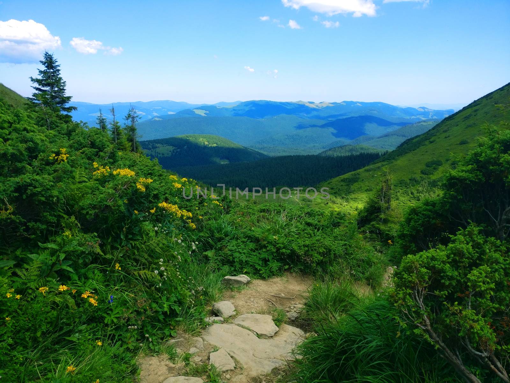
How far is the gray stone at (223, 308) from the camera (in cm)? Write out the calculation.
Edge pixels: (212, 309), (235, 309)
Physical span ≈ 37.8 cm
Apparent span = 235 − 212 = 23 px
Focal length ≈ 310 px
Depth = focal length × physical span ÷ apparent span = 310 × 37.8 ÷ 23 = 509.5 cm
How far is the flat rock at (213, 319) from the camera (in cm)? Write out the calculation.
Edge pixels: (204, 319), (224, 319)
Physical span ≈ 30.6 cm
Apparent span = 224 − 204 = 20 px
Depth = focal length × physical span ÷ apparent span = 310 × 30.6 ÷ 20 = 474.3 cm
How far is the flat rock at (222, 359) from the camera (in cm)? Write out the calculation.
Edge pixels: (209, 362), (234, 362)
Physical span ≈ 31.0 cm
Apparent span = 234 − 209 = 25 px
Depth = focal length × physical span ÷ apparent span = 310 × 31.0 ÷ 25 = 384.4 cm
